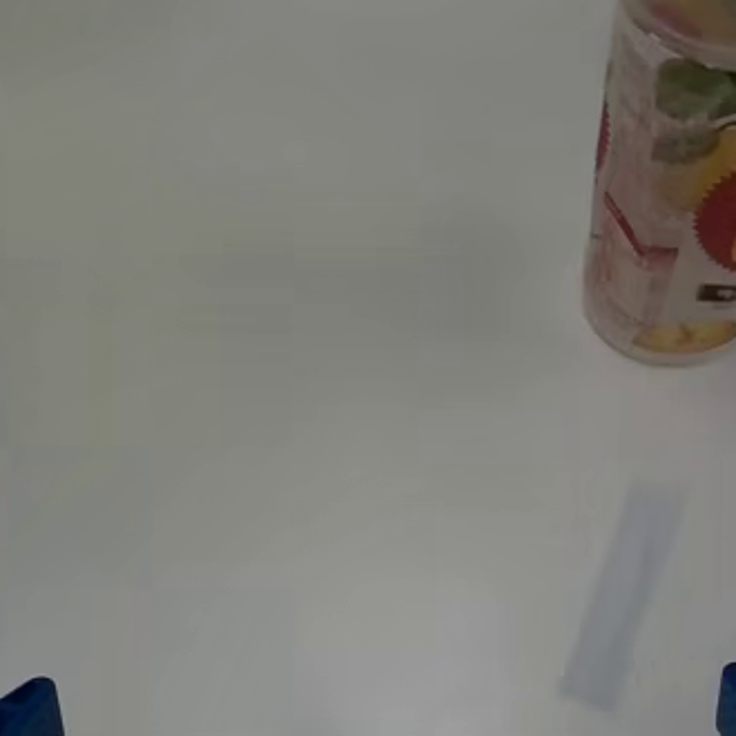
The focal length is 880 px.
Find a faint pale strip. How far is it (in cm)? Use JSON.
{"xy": [618, 592], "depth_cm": 30.5}
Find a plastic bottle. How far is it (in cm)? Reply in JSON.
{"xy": [732, 92], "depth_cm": 21.7}
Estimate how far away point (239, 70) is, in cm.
43.4
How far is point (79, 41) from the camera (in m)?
0.46
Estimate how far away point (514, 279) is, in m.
0.36
